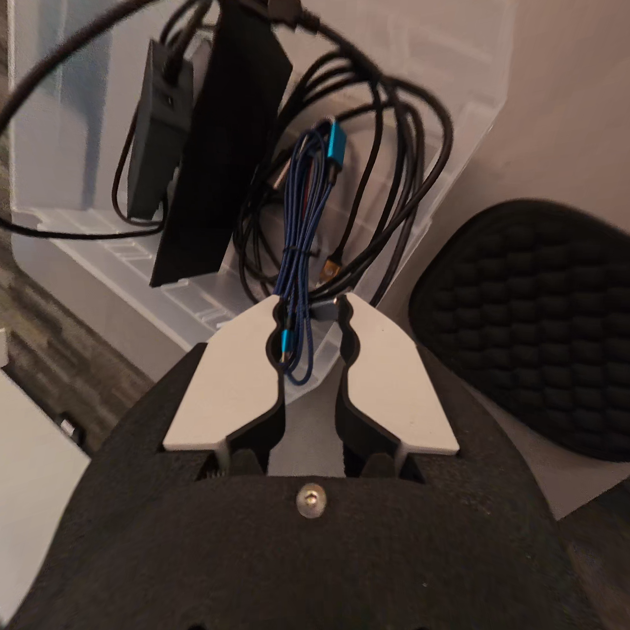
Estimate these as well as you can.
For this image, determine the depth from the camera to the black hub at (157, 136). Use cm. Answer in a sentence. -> The range from the camera to the black hub at (157, 136) is 15.4 centimeters.
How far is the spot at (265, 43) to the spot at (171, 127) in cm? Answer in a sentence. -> The segment joining the spot at (265, 43) and the spot at (171, 127) has a length of 8.8 centimeters.
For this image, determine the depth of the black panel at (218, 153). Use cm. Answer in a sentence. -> Relative to the camera, the black panel at (218, 153) sits at a depth of 18.9 centimeters.
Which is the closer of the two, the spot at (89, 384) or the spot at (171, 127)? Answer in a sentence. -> Of the spot at (89, 384) and the spot at (171, 127), nearest the camera position is the spot at (171, 127).
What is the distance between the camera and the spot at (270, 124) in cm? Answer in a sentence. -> The distance from the camera to the spot at (270, 124) comes out to 21.3 centimeters.
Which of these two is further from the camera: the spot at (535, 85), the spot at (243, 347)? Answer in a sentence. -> Comparing how far the spot at (535, 85) and the spot at (243, 347) are from the camera, the farther is the spot at (535, 85).
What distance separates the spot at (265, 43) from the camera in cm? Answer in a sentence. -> The spot at (265, 43) appears at a camera distance of 17.0 centimeters.
